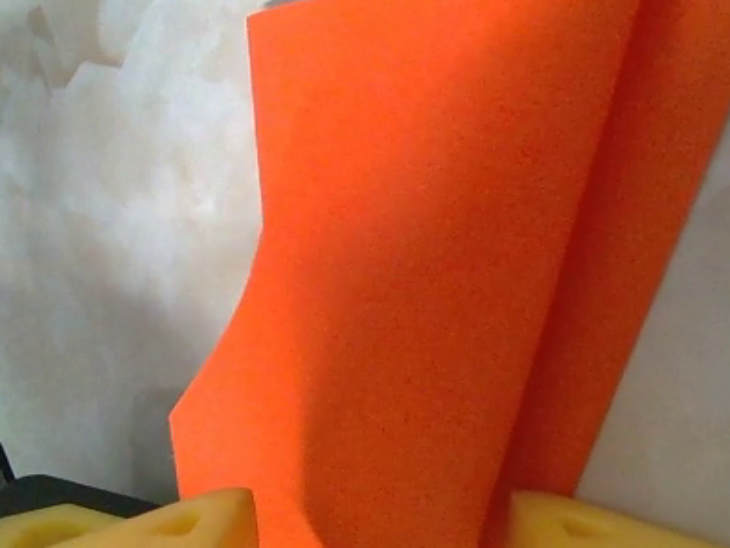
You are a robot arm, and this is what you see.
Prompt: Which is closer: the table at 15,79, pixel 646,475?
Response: Pixel 646,475 is in front.

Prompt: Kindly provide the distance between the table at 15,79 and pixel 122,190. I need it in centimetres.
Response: About 5.8cm, straight-line.

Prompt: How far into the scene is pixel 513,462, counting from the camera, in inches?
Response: Looks like 3.4in.

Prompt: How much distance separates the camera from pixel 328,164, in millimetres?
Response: Its depth is about 90mm.

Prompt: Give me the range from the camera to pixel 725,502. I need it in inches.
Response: Looks like 3.0in.

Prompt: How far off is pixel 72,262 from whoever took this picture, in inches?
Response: Its depth is about 7.0in.

